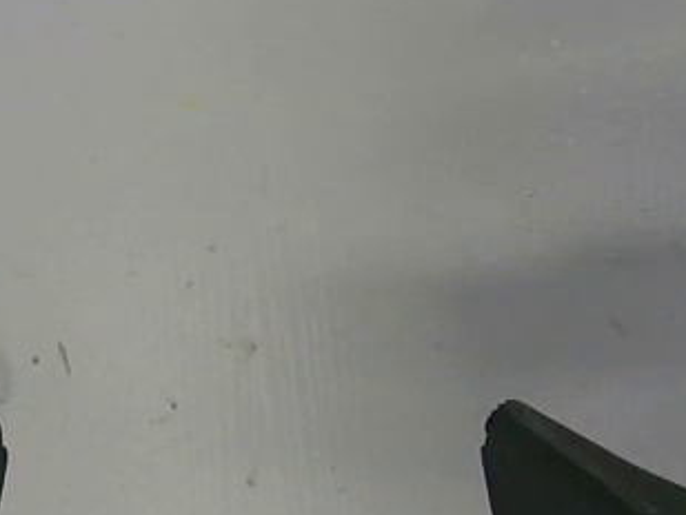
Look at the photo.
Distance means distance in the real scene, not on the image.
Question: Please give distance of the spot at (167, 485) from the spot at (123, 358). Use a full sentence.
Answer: The Euclidean distance from the spot at (167, 485) to the spot at (123, 358) measures 2.1 inches.

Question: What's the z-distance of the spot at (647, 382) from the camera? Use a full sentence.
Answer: Looking through the camera, the spot at (647, 382) is about 10.2 inches away.

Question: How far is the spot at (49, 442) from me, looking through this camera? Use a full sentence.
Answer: From the viewpoint of this photo, the spot at (49, 442) is 13.9 inches away.

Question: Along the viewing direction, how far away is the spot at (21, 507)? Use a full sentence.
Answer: From the viewpoint of this photo, the spot at (21, 507) is 14.2 inches away.

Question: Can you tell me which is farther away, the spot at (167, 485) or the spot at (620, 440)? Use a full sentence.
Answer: Seen from the camera, of the spot at (167, 485) and the spot at (620, 440) the further one is the spot at (167, 485).

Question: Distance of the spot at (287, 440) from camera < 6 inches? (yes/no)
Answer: No.

